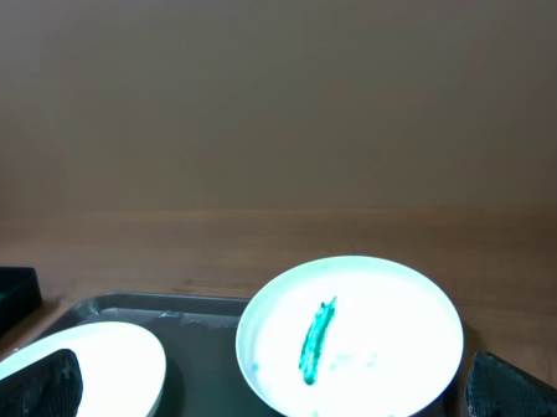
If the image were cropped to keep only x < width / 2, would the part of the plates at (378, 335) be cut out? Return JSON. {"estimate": "yes"}
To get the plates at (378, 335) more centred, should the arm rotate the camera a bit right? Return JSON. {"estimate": "yes"}
